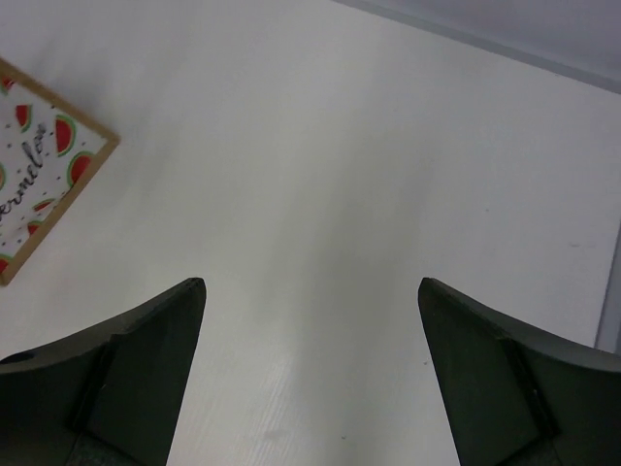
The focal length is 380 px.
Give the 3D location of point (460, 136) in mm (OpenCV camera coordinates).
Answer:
(186, -128, 481)

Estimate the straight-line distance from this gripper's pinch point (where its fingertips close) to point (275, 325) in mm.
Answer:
299

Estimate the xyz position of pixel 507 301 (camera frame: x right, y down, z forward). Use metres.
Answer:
(0.227, 0.075, 0.442)

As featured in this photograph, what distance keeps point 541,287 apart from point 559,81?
27.9cm

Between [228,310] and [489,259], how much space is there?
31.3cm

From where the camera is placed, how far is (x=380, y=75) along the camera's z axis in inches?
19.56

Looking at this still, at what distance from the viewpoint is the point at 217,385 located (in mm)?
421

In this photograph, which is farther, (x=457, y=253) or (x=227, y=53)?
(x=227, y=53)

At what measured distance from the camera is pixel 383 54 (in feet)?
1.65

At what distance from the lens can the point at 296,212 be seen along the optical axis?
460 millimetres

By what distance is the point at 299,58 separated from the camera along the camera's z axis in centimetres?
50.0

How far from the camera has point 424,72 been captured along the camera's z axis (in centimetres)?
49.9

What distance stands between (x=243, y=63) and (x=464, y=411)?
49.9 cm

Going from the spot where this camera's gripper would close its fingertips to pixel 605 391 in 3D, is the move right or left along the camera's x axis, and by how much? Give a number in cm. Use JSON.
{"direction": "right", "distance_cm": 4.3}

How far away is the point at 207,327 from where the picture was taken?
43.3 centimetres

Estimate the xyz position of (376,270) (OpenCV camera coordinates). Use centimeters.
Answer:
(7.4, 3.9, 44.7)

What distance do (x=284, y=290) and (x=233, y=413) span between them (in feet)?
0.47

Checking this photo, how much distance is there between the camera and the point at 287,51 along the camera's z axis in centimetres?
50.2

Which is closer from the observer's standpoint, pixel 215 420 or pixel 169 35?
pixel 215 420

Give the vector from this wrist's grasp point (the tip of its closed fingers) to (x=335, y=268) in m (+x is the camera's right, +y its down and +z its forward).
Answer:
(0.026, 0.017, 0.298)

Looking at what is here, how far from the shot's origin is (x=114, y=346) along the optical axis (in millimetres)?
85

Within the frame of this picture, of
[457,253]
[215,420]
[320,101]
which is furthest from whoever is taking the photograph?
[320,101]

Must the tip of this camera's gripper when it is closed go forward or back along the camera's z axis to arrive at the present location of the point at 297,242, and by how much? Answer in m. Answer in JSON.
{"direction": "forward", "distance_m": 0.304}

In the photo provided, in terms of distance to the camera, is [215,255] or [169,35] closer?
[215,255]

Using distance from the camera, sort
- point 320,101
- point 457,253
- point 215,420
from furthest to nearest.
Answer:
point 320,101, point 457,253, point 215,420

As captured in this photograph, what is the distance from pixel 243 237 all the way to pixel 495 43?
1.403 feet

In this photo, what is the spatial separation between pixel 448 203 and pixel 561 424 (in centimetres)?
42.5
